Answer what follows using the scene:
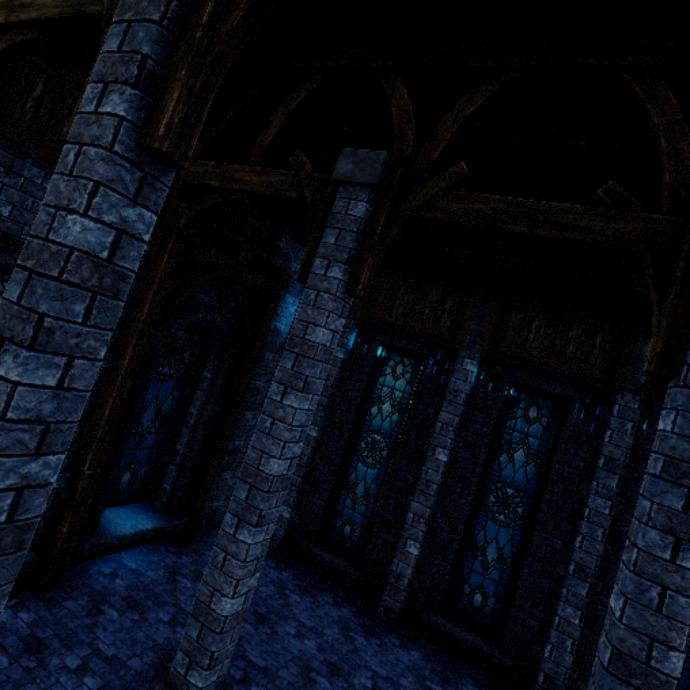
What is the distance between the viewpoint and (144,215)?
9.20 feet

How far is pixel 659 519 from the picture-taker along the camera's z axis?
3.62 m

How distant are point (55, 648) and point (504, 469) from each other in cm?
780

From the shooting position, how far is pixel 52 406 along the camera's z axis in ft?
8.70

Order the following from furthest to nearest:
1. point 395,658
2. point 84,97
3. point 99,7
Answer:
point 395,658 → point 99,7 → point 84,97

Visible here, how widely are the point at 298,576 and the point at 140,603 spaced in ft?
11.2

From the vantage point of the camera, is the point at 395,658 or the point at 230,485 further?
the point at 230,485

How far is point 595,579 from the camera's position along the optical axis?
7808 mm

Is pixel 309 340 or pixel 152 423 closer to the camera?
pixel 309 340

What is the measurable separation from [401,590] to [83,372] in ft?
27.0

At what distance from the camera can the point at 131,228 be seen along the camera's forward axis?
276 centimetres

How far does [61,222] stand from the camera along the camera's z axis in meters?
2.55

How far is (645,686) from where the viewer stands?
3470mm

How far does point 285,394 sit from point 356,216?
2.33m

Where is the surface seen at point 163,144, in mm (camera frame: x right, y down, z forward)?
(-1057, -1173, 2525)

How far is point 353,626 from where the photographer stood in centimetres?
846

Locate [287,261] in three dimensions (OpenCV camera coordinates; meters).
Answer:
(-1.36, -2.00, 10.31)

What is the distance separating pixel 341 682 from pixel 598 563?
4740 millimetres

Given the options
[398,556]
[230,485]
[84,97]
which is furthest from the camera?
[230,485]

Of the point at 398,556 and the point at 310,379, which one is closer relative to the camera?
the point at 310,379

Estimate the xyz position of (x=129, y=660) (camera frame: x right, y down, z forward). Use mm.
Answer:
(-2875, 4215, 6052)

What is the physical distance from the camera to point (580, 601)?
25.0ft

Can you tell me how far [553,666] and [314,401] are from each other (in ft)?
21.8
